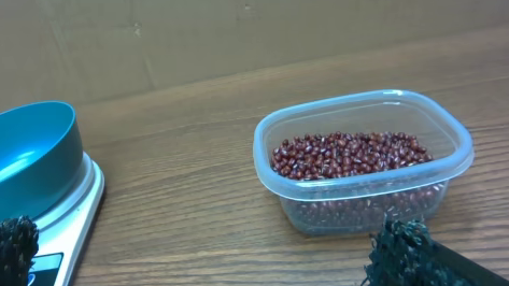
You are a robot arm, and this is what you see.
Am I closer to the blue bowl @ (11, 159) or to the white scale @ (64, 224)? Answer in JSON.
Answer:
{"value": "white scale"}
